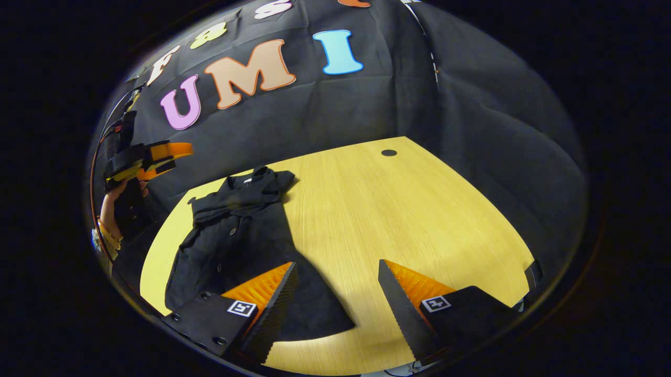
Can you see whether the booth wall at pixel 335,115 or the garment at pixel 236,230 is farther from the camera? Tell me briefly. I'd go with the booth wall.
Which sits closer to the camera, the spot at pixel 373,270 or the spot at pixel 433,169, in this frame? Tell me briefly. The spot at pixel 373,270 is in front.
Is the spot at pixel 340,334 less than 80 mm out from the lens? nope
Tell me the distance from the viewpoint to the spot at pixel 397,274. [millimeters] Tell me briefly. It's 112 mm away.
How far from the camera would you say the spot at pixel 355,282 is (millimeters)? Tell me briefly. Somewhere near 220 mm.
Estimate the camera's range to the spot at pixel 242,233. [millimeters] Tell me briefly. 323 mm from the camera.
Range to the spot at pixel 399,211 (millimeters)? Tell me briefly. The depth is 311 mm.
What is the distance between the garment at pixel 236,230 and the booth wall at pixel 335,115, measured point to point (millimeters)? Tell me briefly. 567 mm or so.
